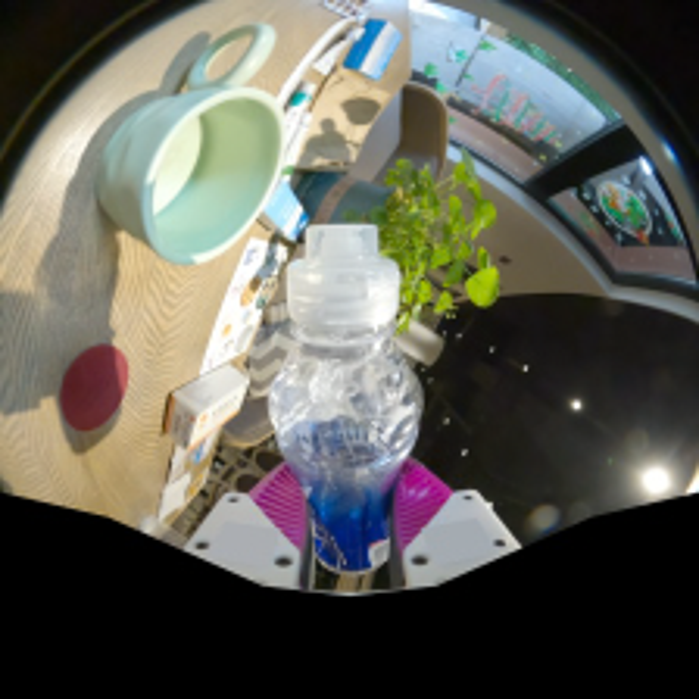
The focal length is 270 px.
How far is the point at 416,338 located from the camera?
5.257 metres

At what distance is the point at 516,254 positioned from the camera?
2.038 meters

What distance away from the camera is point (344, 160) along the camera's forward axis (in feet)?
1.004

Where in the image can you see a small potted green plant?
(438, 226)

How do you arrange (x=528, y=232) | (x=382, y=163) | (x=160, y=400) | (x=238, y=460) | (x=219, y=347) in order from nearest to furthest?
(x=160, y=400) → (x=219, y=347) → (x=382, y=163) → (x=528, y=232) → (x=238, y=460)

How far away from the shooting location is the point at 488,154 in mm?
1168

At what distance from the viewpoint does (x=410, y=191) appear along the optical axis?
0.987 ft

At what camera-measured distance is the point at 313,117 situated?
0.224m

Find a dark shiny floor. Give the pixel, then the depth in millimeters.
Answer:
(578, 391), 1994 millimeters

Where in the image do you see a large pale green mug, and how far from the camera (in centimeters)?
[195, 170], 13.9 centimeters

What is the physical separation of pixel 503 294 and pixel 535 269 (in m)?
1.586

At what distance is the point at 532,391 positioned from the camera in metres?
2.714

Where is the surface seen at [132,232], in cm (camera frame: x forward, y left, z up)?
(8.9, 10.6, 5.6)

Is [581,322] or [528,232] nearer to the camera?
[528,232]

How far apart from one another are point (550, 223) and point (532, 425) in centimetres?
227.8

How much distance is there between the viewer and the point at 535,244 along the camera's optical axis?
1.636 m

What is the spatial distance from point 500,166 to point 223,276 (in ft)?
5.727

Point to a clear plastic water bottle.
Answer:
(344, 391)

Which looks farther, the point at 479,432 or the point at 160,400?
the point at 479,432

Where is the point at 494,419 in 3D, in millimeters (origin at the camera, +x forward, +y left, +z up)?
(3248, -1946, -973)

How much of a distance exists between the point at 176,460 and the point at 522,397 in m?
3.494
